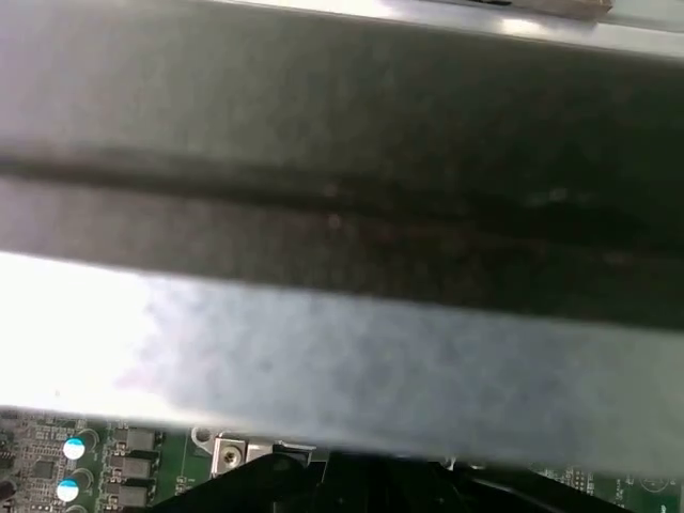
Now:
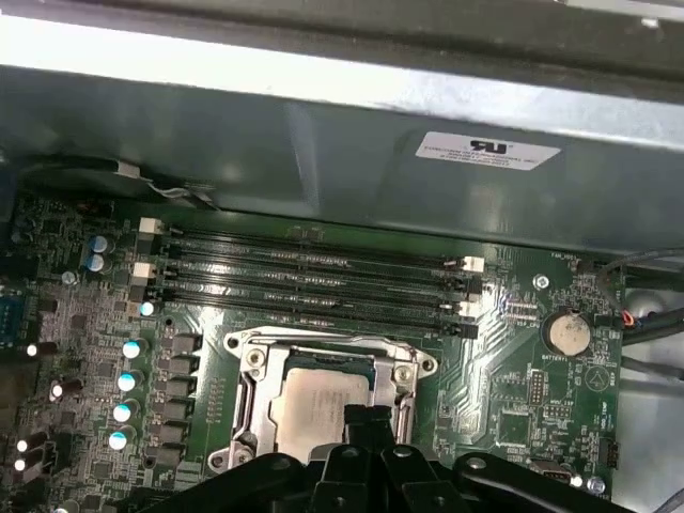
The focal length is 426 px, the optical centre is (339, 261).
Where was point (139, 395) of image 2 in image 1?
[87, 501]
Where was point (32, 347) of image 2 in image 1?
out of view
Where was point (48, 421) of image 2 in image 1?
out of view
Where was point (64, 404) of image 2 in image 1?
out of view
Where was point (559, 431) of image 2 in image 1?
out of view
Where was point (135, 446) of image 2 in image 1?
out of view
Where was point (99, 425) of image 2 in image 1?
out of view
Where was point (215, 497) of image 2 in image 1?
on the gripper
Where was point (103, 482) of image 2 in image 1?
out of view
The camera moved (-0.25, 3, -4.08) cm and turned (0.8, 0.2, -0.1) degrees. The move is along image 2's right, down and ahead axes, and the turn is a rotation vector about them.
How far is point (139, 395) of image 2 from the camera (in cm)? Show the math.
Same point in image 1: (87, 501)
Lens distortion: small
With the camera's turn undone = (87, 501) rotated by (-0.8, -0.2, 0.1) degrees = (83, 509)
Parallax in y = 509 - 395 = 114 px
Pixels from centre = 509 - 261 = 248 px
Depth = (focal length · move down - pixels from centre · move ahead) / parallax = (426 · 3 - 248 · (-4.08)) / 114 = (1278 - (-1011.84)) / 114 = 2289.84 / 114 = 20.1 cm
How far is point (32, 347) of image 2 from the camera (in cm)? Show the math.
Same point in image 1: out of view, so can't triangulate
Depth by eye ≈ 18.8 cm
